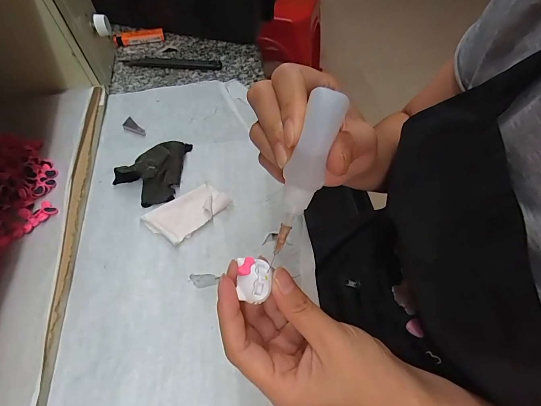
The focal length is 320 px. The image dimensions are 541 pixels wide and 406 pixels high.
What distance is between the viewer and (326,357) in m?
0.174

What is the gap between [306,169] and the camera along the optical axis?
0.521 ft

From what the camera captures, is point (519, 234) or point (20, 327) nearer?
point (519, 234)

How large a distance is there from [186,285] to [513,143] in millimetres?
275

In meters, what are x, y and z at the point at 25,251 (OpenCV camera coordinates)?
(-0.232, 0.046, 0.300)

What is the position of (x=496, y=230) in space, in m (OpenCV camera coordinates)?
(0.146, 0.018, 0.205)

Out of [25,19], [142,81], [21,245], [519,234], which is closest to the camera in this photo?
[519,234]

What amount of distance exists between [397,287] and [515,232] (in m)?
0.155

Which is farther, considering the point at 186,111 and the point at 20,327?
the point at 186,111

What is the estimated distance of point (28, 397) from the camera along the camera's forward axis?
23.4cm

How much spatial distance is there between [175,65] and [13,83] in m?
0.205

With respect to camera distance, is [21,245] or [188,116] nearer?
[21,245]

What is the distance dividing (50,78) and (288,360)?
0.442 meters

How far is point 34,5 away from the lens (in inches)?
13.10

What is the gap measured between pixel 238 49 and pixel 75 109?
26.6cm

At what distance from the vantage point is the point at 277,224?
32.8 cm

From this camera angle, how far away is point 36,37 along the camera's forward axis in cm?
36.3

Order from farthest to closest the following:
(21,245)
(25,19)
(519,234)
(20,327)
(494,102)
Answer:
1. (25,19)
2. (21,245)
3. (20,327)
4. (494,102)
5. (519,234)

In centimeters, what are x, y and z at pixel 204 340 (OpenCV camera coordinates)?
(-5.6, 11.6, 26.9)

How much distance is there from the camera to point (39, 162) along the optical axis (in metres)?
0.354

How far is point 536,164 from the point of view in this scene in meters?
0.194

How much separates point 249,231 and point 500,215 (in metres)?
0.209

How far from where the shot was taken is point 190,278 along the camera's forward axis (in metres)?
0.297
